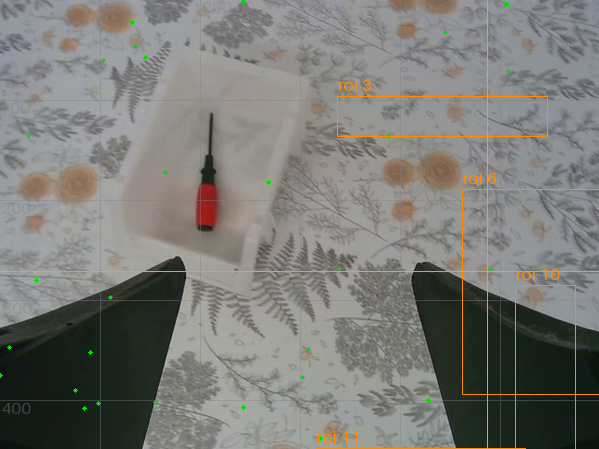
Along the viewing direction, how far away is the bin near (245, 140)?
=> 36.8 cm.
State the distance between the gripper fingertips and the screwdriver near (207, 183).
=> 22.3 cm.
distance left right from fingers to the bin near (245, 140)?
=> Left 5.5 cm.
